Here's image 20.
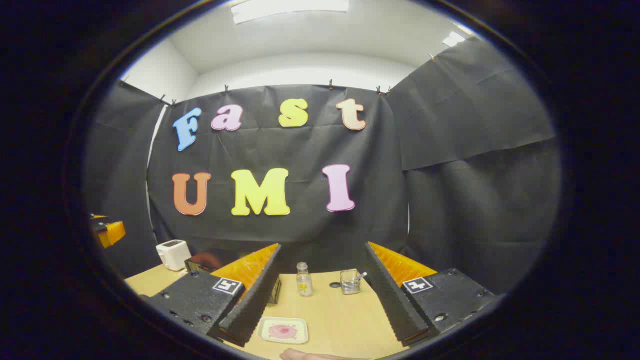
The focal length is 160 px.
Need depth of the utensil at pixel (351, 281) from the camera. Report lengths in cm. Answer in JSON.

{"estimate_cm": 52.5}

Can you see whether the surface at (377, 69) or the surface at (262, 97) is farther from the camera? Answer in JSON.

{"estimate": "surface at (377, 69)"}

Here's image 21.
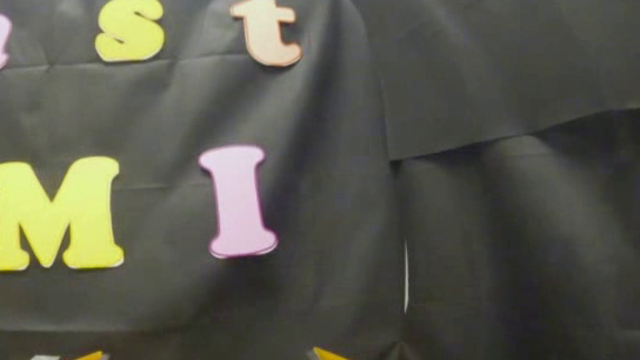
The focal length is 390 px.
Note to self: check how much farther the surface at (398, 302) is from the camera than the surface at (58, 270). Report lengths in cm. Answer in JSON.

{"estimate_cm": 34.2}

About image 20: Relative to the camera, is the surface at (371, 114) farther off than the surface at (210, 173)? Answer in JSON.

{"estimate": true}

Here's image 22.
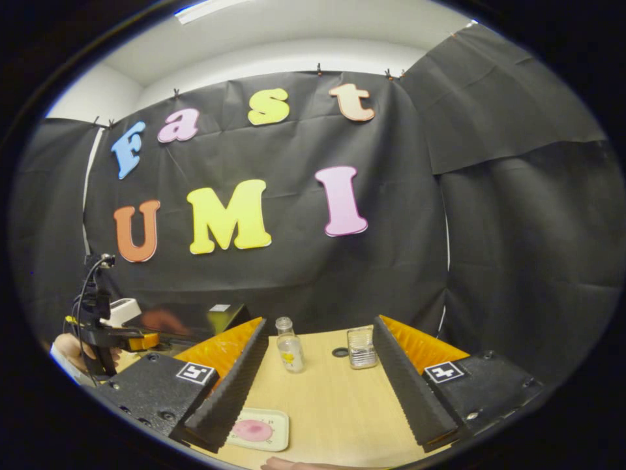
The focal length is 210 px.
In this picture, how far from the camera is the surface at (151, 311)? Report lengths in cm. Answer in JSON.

{"estimate_cm": 47.8}

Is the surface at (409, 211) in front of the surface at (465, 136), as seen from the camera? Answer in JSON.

{"estimate": false}

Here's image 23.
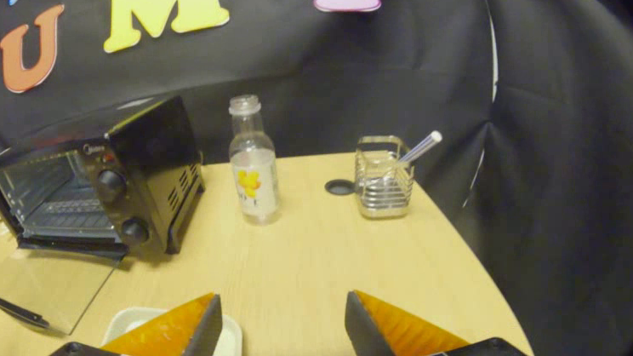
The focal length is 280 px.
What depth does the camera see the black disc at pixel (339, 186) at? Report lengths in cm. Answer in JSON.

{"estimate_cm": 47.9}

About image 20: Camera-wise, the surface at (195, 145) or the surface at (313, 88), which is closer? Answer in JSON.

{"estimate": "surface at (195, 145)"}

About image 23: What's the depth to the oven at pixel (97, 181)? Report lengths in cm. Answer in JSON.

{"estimate_cm": 22.5}

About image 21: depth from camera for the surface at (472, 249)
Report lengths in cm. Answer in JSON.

{"estimate_cm": 86.1}

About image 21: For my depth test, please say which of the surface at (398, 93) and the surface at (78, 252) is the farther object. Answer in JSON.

{"estimate": "surface at (398, 93)"}

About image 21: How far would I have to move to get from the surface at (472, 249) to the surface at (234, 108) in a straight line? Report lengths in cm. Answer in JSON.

{"estimate_cm": 73.4}

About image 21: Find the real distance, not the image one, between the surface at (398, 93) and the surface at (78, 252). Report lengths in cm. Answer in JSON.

{"estimate_cm": 100.4}

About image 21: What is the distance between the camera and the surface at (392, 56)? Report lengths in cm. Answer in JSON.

{"estimate_cm": 111.0}

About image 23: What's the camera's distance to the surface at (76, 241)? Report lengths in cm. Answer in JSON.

{"estimate_cm": 28.1}

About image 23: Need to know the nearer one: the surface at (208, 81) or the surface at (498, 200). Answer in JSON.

{"estimate": "surface at (208, 81)"}

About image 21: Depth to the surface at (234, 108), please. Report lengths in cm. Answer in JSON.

{"estimate_cm": 99.4}

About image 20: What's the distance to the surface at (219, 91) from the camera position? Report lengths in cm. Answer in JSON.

{"estimate_cm": 88.7}

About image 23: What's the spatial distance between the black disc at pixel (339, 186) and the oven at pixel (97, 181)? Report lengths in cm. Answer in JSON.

{"estimate_cm": 37.4}

